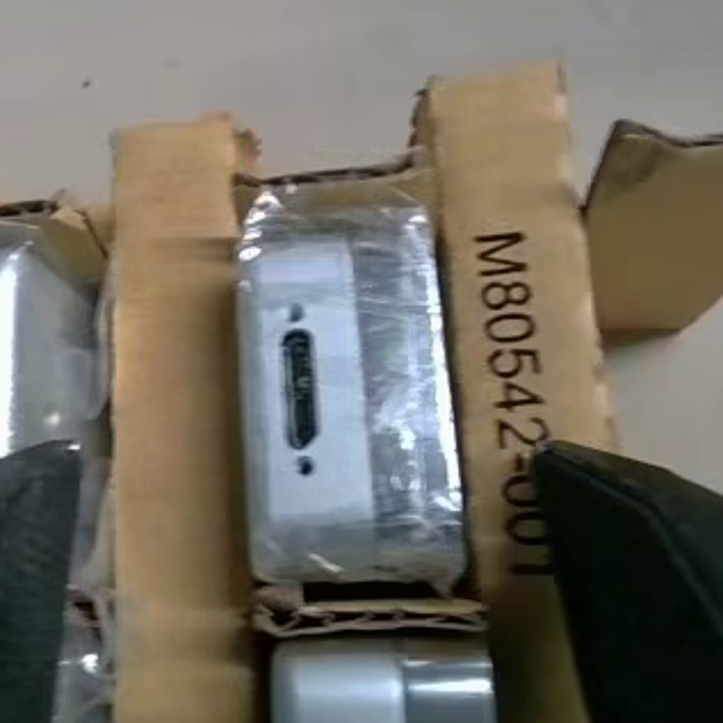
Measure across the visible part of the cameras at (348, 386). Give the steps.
Real size ≈ 2.3 cm
Edge pixels: (239, 394), (447, 380)
Apparent size = √((447 − 239)² + (394 − 380)²) = 208 px
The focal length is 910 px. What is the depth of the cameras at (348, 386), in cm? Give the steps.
Depth = focal length × real size / apparent size = 910 × 2.3 / 208 = 10.1 cm
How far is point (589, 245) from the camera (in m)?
0.12
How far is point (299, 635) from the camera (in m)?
0.10
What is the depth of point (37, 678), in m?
0.09
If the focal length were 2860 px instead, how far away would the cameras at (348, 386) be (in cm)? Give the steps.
Depth = focal length × real size / apparent size = 2860 × 2.3 / 208 = 31.6 cm
